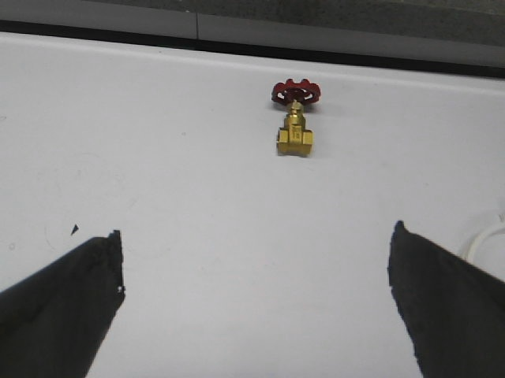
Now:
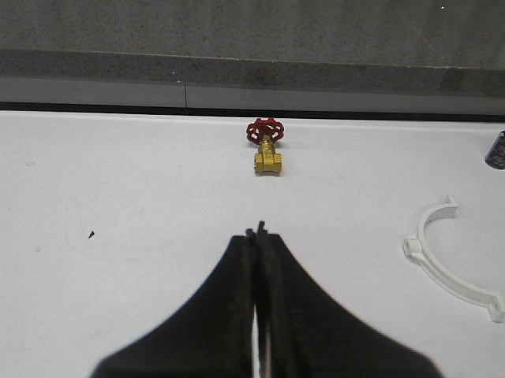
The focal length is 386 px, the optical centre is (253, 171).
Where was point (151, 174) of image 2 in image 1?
[149, 144]
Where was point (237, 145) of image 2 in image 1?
[258, 104]
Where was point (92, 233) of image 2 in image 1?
[76, 228]
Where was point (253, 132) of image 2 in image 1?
[280, 92]
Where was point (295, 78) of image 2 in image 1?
[346, 17]
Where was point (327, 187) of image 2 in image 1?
[365, 181]
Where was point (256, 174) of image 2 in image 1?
[278, 153]
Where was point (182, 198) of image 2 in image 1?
[185, 183]
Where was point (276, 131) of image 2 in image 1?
[310, 94]
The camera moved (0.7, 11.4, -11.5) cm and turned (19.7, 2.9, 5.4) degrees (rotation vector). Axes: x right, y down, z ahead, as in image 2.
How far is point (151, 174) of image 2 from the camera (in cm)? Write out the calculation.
Same point in image 1: (149, 144)
Lens distortion: small
Without the rotation = (149, 144) rotated by (-19.7, -2.9, -5.4) degrees = (127, 292)
Shift in y = 292 - 174 = 118 px
Pixels from centre = 292 - 171 = 121 px
Depth = (focal length * move down - pixels from centre * move ahead) / shift = (386 * 11.4 - 121 * (-11.5)) / 118 = (4400.4 - (-1391.5)) / 118 = 5791.9 / 118 = 49.1 cm
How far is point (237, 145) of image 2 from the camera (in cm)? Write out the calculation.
Same point in image 1: (258, 104)
Lens distortion: small
Without the rotation = (258, 104) rotated by (-19.7, -2.9, -5.4) degrees = (238, 239)
Shift in y = 239 - 145 = 94 px
Pixels from centre = 239 - 171 = 68 px
Depth = (focal length * move down - pixels from centre * move ahead) / shift = (386 * 11.4 - 68 * (-11.5)) / 94 = (4400.4 - (-782)) / 94 = 5182.4 / 94 = 55.1 cm
